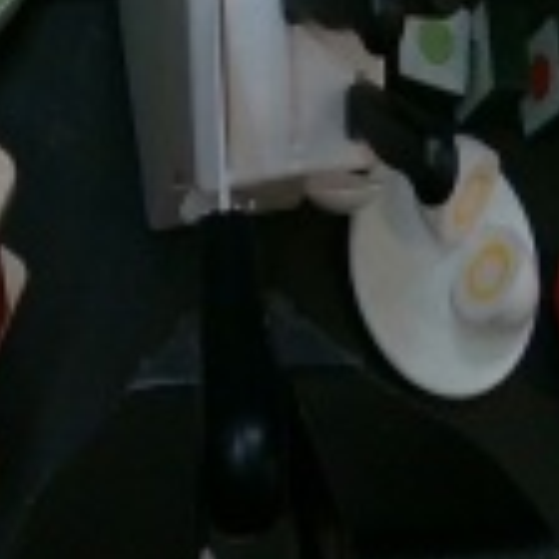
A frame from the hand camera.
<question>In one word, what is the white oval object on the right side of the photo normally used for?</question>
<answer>Serving</answer>
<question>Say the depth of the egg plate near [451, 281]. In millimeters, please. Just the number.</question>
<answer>367</answer>
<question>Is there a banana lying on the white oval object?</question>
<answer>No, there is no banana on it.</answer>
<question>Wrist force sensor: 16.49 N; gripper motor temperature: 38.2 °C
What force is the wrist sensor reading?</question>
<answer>16.49 N</answer>
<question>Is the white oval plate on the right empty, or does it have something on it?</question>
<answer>The plate has items with yellow centres on it.</answer>
